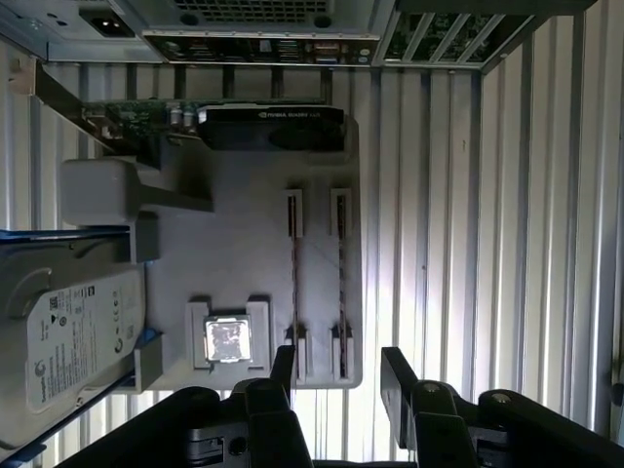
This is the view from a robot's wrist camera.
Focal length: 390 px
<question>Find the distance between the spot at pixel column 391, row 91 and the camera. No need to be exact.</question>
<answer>~303 mm.</answer>
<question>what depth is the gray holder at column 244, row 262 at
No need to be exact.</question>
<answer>~303 mm.</answer>
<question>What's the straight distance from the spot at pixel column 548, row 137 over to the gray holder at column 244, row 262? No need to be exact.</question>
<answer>~262 mm.</answer>
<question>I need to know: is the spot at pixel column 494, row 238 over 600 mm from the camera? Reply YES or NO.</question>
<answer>NO.</answer>
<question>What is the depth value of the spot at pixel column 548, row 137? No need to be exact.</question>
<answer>~306 mm.</answer>
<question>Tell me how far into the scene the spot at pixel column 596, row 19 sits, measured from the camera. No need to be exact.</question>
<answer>~302 mm.</answer>
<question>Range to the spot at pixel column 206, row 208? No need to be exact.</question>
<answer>~290 mm.</answer>
